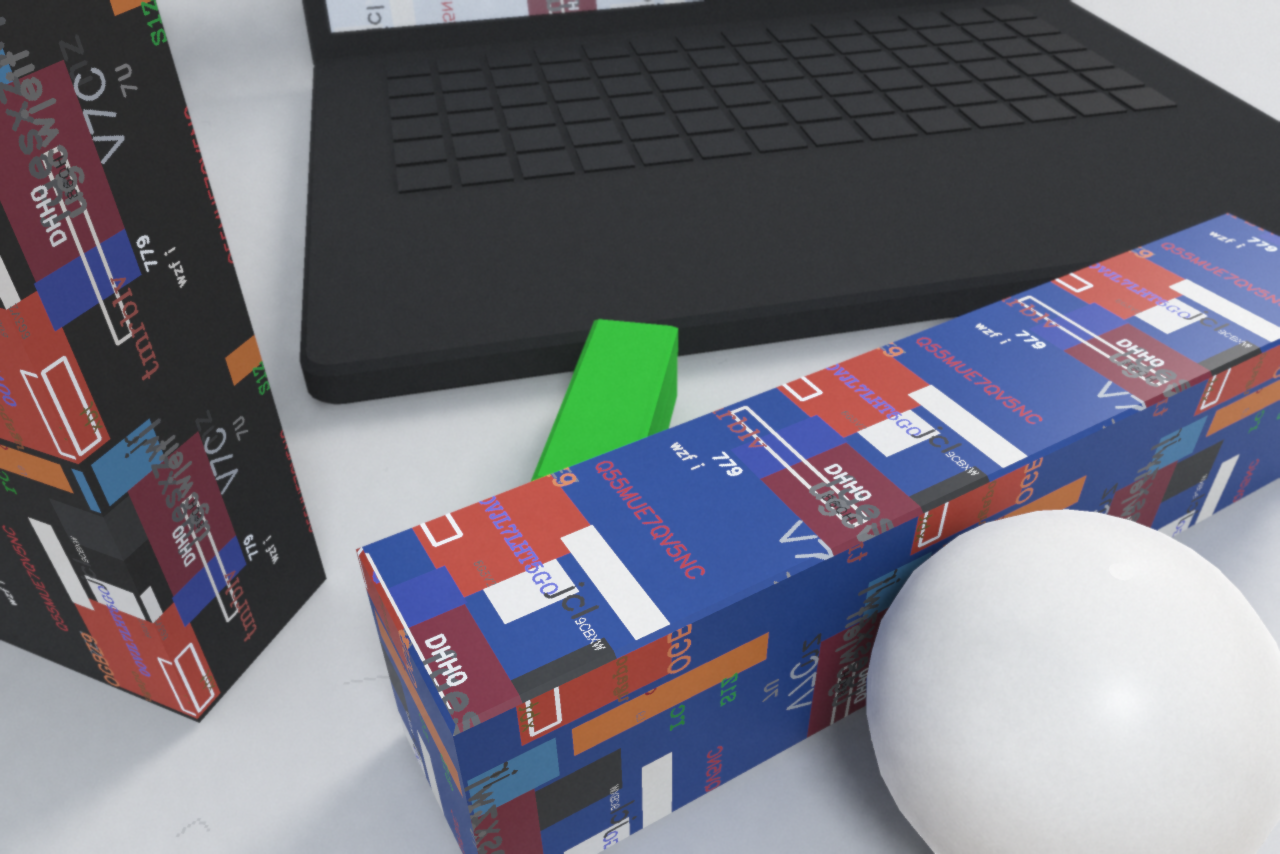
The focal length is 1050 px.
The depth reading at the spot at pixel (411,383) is 25.5 centimeters.
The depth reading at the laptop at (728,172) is 32.5 centimeters.
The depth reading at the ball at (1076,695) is 12.6 centimeters.
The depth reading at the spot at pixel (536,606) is 14.4 centimeters.
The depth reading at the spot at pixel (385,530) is 22.2 centimeters.
